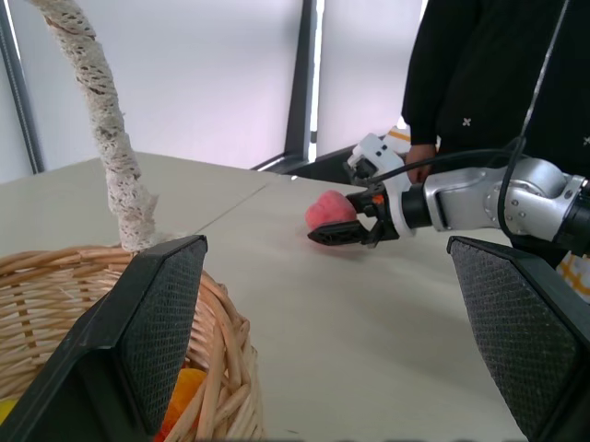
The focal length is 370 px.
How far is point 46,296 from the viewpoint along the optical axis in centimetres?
22.3

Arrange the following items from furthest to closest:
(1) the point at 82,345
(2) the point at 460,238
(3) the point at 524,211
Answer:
(3) the point at 524,211 → (2) the point at 460,238 → (1) the point at 82,345

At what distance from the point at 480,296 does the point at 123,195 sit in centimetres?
17.5

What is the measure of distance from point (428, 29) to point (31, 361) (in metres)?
0.912

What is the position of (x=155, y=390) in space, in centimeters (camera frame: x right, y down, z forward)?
(-2.7, 3.2, 6.8)

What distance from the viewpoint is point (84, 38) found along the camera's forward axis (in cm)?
15.2

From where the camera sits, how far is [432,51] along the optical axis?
81.0 cm

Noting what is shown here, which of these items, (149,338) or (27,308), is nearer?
(149,338)

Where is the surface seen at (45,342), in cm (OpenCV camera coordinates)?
(-16.0, 7.7, 23.1)

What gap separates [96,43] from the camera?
6.19 inches

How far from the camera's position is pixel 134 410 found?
63 mm

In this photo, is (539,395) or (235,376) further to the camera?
(235,376)

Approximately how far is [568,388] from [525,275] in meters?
0.020

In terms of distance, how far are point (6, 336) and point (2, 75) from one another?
0.774 metres

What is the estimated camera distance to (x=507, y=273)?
0.075m

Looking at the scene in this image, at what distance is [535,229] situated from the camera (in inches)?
12.16

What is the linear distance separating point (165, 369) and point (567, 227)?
33.2 cm

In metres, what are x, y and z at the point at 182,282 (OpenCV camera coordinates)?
(-0.026, 0.014, 0.084)

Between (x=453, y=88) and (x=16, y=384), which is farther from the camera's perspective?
(x=453, y=88)

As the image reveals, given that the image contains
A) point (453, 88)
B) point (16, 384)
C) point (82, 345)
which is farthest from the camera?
point (453, 88)

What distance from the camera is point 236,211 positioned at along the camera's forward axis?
1.805 feet

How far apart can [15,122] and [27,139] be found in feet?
0.136

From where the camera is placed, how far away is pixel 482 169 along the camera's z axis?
1.140 ft
